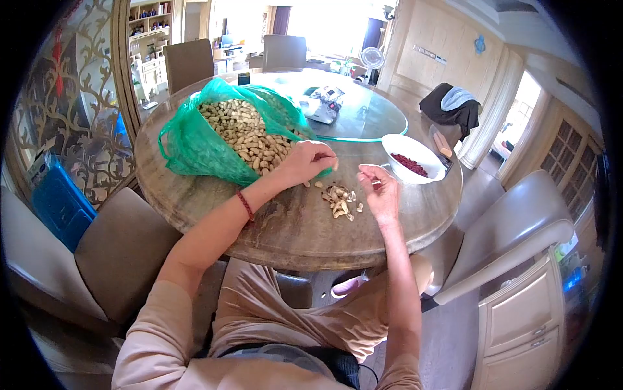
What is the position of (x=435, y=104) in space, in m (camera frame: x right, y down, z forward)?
(0.931, -0.684, 1.082)

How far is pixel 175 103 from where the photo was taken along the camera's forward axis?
2.251 feet

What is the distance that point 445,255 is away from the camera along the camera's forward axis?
2.270ft

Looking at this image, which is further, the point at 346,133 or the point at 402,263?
the point at 346,133

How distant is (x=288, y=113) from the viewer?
454 millimetres

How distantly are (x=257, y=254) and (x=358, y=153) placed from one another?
15.42 inches

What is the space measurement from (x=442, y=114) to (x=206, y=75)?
8.525ft

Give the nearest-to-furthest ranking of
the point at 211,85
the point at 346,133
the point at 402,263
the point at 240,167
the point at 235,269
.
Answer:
the point at 402,263 → the point at 240,167 → the point at 211,85 → the point at 235,269 → the point at 346,133

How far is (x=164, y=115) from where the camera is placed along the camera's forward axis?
0.613 metres

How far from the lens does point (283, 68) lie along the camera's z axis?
150.8cm

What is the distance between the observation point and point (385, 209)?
33.1 centimetres

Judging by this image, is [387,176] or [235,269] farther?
[235,269]

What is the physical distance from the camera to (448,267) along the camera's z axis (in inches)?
25.89

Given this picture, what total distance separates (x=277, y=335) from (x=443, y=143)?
2.861ft

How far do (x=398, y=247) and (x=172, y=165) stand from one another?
0.478 meters

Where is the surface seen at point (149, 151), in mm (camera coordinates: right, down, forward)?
(-468, -145, 453)

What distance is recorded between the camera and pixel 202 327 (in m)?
0.439

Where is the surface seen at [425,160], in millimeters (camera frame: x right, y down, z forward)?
(376, -124, 534)

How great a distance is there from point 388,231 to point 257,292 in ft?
1.227

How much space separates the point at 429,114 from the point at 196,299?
1.669 metres

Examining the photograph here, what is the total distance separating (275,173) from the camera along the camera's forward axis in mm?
323

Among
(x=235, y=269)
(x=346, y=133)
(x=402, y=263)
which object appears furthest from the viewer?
(x=346, y=133)

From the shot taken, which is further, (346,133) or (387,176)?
(346,133)
